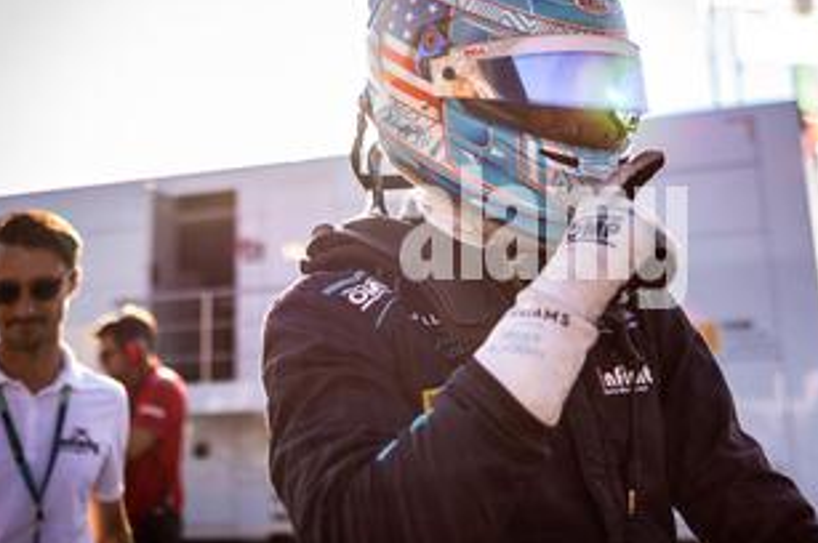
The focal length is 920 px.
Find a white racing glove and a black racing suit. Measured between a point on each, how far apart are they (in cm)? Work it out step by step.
White racing glove: pixel (576, 294), depth: about 77.2 cm
Black racing suit: pixel (526, 485), depth: about 82.2 cm
Difference in the image plane: about 17.8 cm
Depth difference = 82.2 - 77.2 = 5.0 cm
Straight-line distance = sqrt(difference in the image plane^2 + depth difference^2) = sqrt(17.8^2 + 5.0^2) = 18.5 cm
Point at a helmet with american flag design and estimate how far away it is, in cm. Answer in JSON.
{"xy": [502, 73], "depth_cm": 97.1}
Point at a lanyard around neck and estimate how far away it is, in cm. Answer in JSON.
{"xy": [27, 469], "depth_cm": 153.9}
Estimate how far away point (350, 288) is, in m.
0.87
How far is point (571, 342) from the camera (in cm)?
75.9
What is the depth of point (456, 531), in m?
0.72
